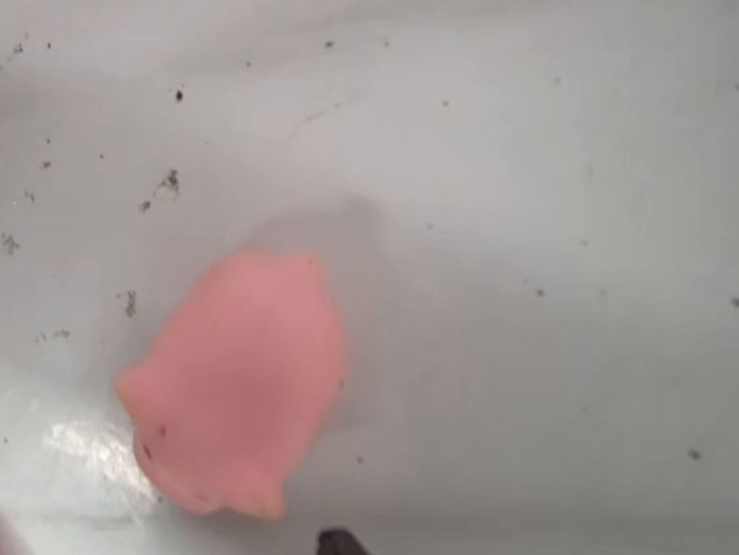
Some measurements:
Query: how far away is the point at [331, 468] from the camera in this shot
Answer in meters.
Result: 0.133
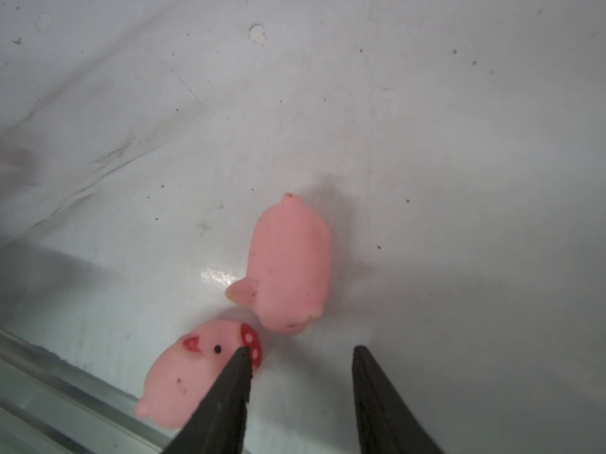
Query: how far away is the point at [138, 76] from the camera in this shot
Answer in meters.
Result: 0.125
